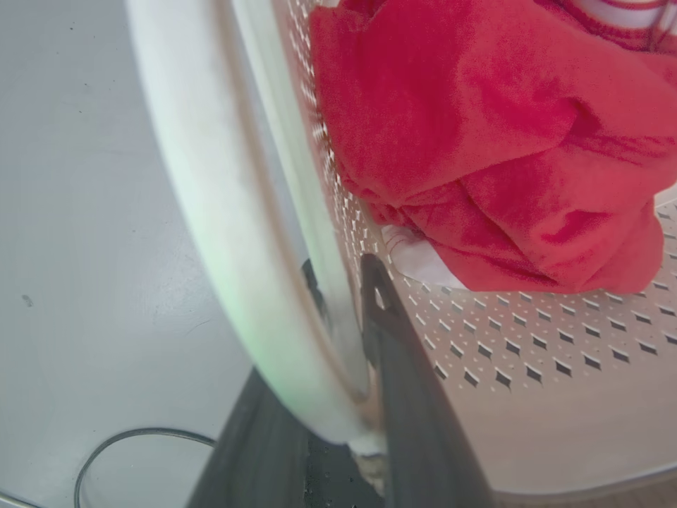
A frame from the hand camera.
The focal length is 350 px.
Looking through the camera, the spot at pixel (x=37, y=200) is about 13.0 in away.
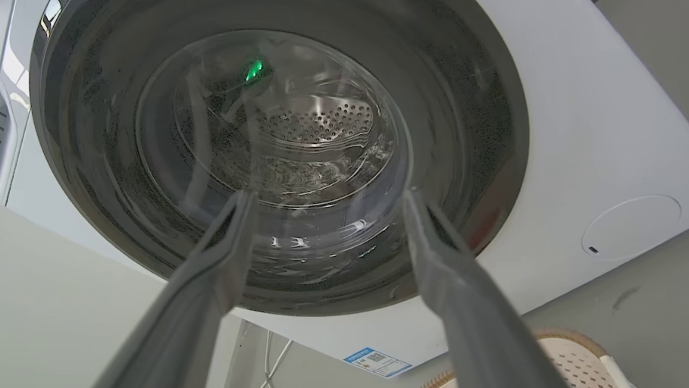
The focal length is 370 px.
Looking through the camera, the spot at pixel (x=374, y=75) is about 12.9 in away.
